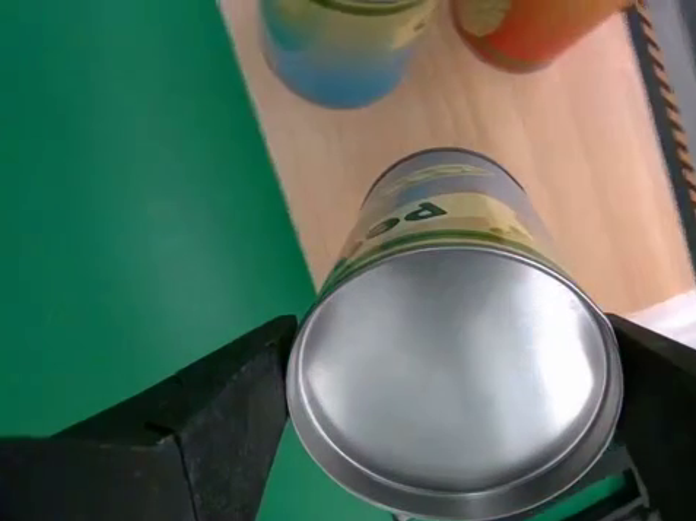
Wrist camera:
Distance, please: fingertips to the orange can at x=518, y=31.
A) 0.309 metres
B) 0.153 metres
B) 0.153 metres

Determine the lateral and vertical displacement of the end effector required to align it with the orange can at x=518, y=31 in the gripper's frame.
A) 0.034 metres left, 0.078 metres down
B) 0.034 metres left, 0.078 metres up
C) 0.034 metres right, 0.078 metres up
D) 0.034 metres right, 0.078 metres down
C) 0.034 metres right, 0.078 metres up

